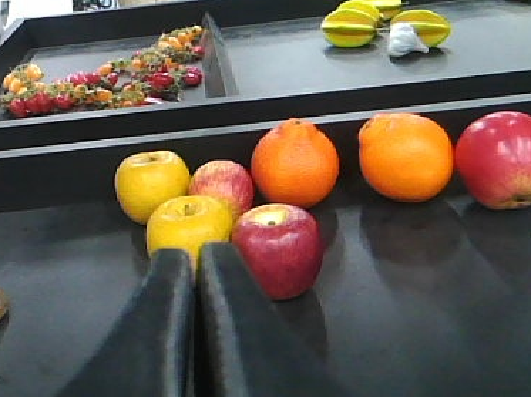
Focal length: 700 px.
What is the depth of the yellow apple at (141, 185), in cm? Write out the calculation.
Physical span ≈ 8.1 cm
Edge pixels: (119, 202), (180, 157)
Apparent span = √((180 − 119)² + (202 − 157)²) = 76 px
Depth = focal length × physical span ÷ apparent span = 700 × 8.1 ÷ 76 = 74.6 cm
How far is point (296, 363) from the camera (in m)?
0.081
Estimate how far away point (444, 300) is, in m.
0.590
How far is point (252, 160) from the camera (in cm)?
77.1
